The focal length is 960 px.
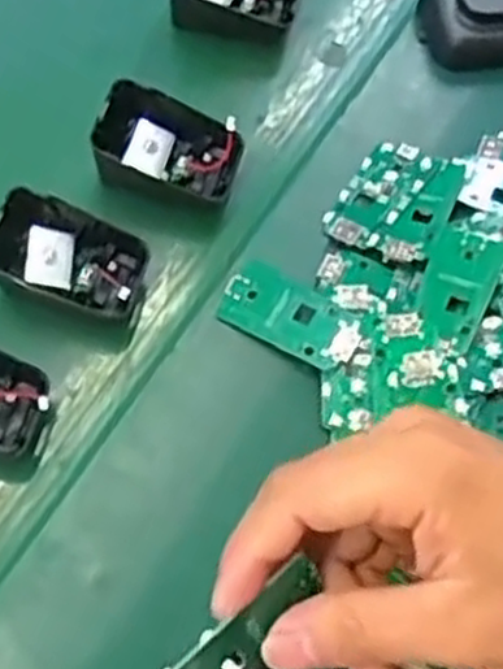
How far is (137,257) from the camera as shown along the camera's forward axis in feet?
1.428

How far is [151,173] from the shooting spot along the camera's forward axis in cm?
45.0

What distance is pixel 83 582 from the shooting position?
1.253 ft

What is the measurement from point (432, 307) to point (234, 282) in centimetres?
8.8

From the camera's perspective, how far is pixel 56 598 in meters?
0.380

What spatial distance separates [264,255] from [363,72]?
0.402 ft

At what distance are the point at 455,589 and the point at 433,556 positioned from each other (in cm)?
1.1

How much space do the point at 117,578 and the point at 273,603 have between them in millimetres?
118

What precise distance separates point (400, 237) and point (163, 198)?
4.49 inches

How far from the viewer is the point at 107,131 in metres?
0.438

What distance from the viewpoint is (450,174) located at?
461 millimetres

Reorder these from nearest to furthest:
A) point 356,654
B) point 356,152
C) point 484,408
point 356,654, point 484,408, point 356,152

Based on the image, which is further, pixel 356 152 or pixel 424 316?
pixel 356 152

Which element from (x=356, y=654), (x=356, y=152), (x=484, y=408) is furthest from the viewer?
(x=356, y=152)

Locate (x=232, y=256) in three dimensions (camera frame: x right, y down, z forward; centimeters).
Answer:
(-1.0, -3.7, 44.9)

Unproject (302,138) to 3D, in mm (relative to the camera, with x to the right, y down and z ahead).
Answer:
(25, -100, 481)

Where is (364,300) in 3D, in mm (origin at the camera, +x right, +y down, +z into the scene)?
(50, -16, 430)

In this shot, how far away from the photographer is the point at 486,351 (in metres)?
0.417

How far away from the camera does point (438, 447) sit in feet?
0.902

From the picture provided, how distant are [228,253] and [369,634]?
21.6cm

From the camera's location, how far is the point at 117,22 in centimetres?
56.0

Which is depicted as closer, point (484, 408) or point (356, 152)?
point (484, 408)
